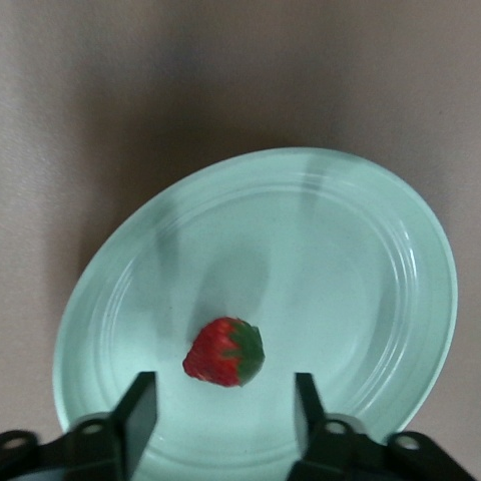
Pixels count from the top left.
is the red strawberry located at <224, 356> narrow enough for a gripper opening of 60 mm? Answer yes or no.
yes

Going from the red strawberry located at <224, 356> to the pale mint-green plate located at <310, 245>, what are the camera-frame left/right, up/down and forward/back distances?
41 mm to the right, then 50 mm up, then 20 mm forward

